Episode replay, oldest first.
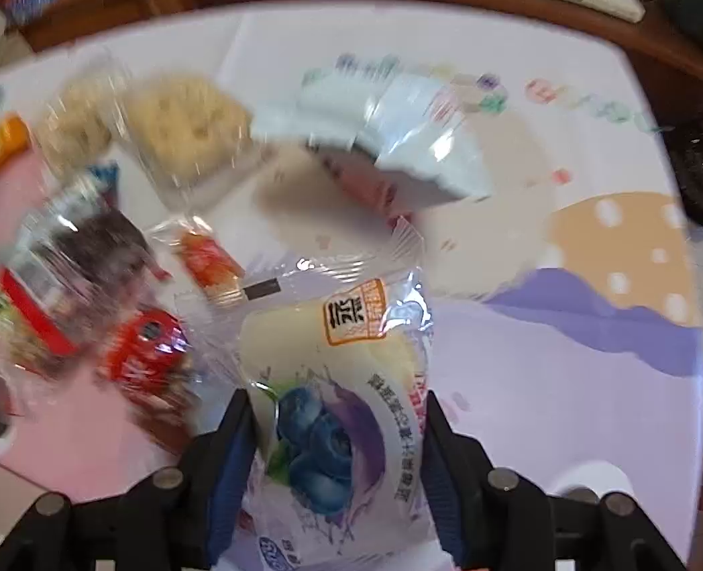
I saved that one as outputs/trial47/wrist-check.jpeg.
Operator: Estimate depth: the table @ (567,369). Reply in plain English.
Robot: 0.183 m, roughly.
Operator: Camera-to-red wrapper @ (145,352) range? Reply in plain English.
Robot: I'd say 0.162 m.
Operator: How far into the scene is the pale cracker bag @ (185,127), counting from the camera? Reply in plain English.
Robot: About 0.197 m.
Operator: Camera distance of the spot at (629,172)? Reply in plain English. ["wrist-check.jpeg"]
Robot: Maybe 0.216 m.
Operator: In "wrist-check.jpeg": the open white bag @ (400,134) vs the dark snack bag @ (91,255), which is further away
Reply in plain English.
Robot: It would be the dark snack bag.
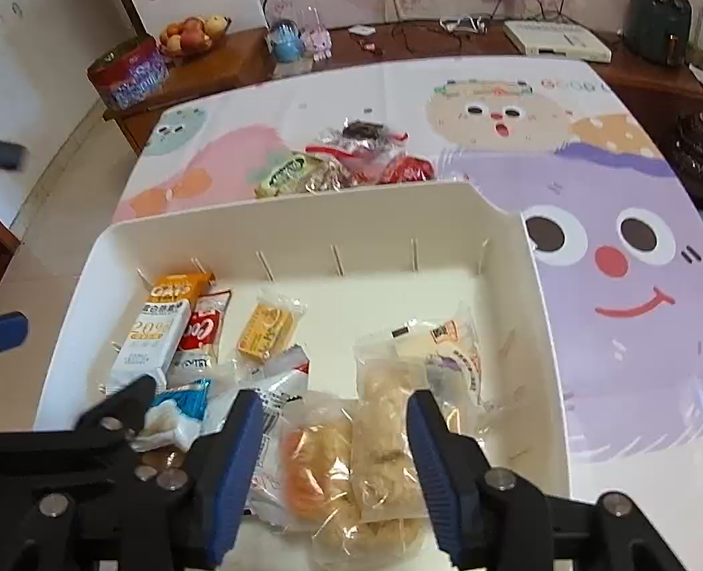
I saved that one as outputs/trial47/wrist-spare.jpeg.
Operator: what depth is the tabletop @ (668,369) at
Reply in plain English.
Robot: About 0.237 m from the camera.
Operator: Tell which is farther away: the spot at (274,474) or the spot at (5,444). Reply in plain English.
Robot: The spot at (274,474).
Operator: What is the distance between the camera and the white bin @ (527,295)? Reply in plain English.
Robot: Close to 0.214 m.
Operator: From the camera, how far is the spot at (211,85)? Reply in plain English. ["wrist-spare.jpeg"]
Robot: It's 1.016 m away.
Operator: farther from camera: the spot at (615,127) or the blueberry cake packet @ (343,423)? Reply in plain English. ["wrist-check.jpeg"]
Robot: Looks like the spot at (615,127).
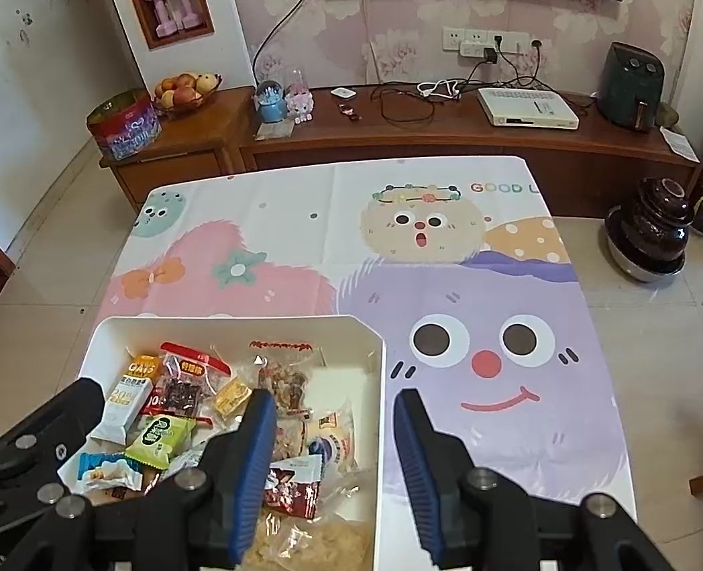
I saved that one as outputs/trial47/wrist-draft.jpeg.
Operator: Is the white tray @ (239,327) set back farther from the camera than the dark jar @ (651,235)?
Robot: no
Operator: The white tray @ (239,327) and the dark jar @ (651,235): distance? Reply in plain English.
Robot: Estimated: 1.340 m.
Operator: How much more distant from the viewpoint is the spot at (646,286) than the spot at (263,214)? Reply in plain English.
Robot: The spot at (646,286) sits 0.608 m further back.
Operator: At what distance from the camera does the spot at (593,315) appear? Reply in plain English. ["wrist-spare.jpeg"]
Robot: Somewhere near 0.274 m.
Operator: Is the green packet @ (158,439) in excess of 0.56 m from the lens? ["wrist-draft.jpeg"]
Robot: no
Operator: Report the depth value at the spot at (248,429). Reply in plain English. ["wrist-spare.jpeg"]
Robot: It's roughly 0.101 m from the lens.
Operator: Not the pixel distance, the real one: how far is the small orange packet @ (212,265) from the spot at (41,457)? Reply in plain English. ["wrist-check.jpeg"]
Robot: Straight line: 0.159 m.
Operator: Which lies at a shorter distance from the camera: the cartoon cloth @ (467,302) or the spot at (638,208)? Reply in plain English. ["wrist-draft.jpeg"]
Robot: Going with the cartoon cloth @ (467,302).
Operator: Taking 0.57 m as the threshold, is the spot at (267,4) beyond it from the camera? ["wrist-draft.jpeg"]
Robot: yes
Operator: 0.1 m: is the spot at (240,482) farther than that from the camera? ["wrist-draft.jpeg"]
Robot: no
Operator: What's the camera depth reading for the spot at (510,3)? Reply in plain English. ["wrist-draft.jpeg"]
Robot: 1.149 m from the camera.
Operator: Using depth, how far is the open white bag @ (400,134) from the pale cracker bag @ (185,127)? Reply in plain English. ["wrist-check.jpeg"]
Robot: Straight line: 0.124 m.
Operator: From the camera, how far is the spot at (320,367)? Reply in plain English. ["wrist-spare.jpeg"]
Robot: 0.286 m.
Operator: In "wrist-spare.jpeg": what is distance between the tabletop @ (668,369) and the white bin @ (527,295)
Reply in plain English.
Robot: Estimated: 0.155 m.
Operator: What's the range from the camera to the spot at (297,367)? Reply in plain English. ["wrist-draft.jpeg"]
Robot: It's 0.399 m away.
